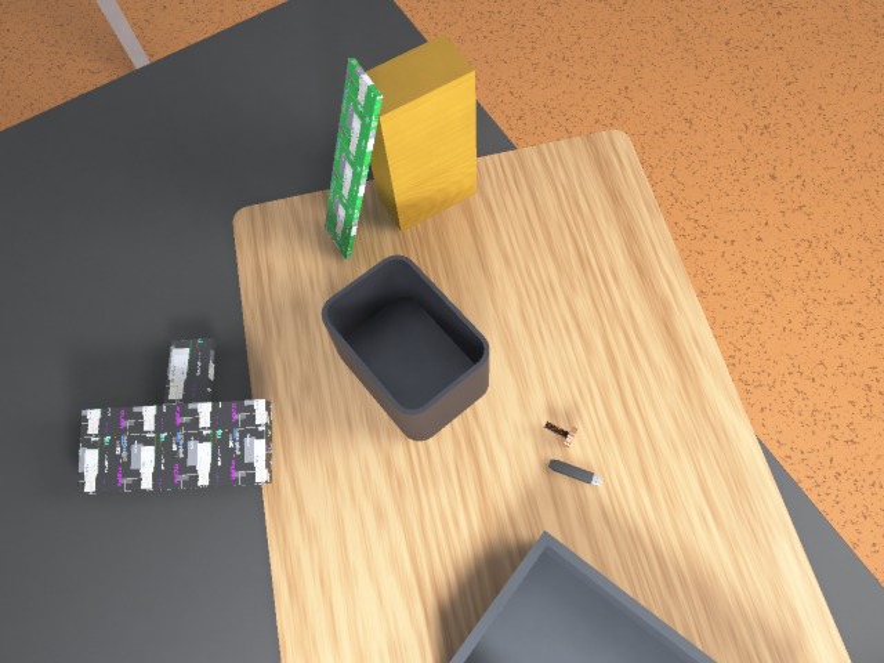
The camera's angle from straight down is 25 degrees.
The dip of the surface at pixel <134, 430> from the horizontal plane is 12 degrees.
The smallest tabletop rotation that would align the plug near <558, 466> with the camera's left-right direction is 22 degrees.
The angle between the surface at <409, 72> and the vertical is 90 degrees.
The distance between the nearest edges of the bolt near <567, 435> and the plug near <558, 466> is 0.013m.
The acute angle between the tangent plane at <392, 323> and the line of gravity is 90 degrees.
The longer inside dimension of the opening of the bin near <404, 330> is 0.129m.
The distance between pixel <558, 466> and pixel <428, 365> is 0.154m.
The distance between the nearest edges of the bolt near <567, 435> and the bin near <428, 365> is 0.063m.
